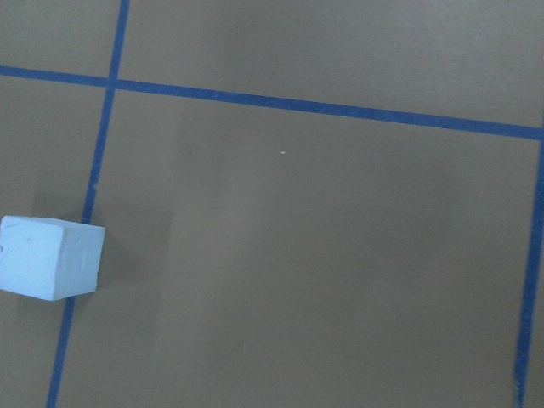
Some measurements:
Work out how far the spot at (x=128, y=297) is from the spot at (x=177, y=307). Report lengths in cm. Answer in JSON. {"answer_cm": 4.9}
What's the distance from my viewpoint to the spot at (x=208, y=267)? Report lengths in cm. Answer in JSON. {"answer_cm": 35.6}
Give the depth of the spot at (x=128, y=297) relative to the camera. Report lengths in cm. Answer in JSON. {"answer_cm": 36.6}
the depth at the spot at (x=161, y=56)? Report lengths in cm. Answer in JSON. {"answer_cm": 37.9}
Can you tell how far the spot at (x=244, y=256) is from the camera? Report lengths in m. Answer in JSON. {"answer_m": 0.352}
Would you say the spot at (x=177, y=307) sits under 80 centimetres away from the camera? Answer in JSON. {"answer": true}
